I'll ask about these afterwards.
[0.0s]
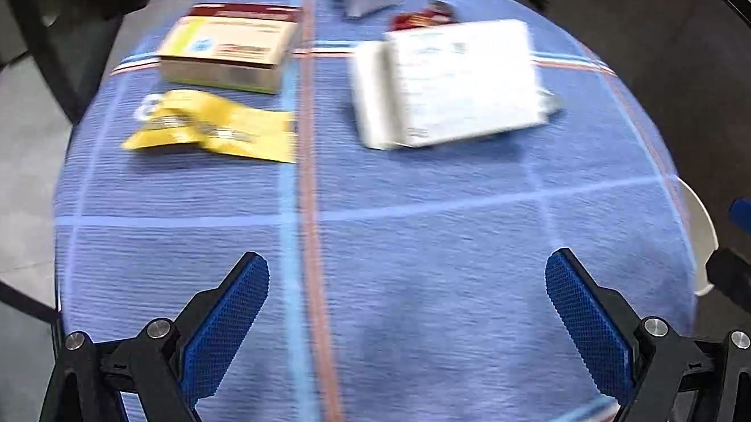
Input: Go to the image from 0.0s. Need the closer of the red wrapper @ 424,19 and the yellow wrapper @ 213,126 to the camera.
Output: The yellow wrapper.
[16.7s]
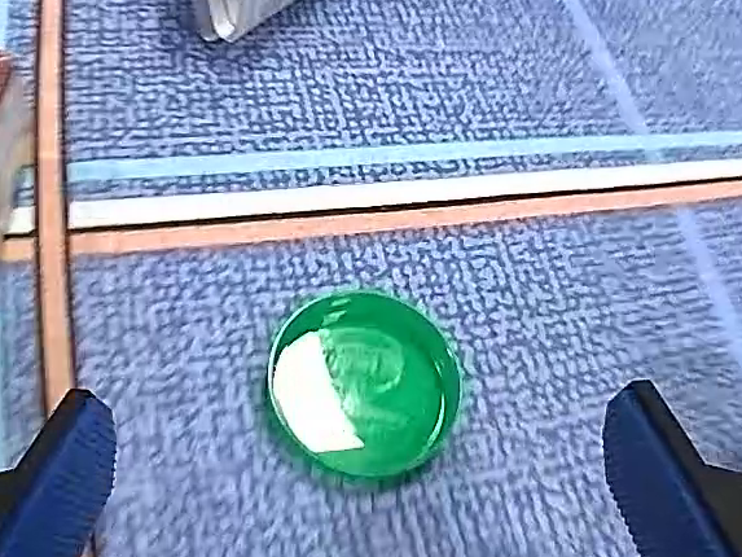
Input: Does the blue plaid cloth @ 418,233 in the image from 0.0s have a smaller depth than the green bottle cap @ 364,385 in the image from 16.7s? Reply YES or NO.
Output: NO.
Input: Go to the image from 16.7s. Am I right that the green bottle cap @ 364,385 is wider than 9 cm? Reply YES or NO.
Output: NO.
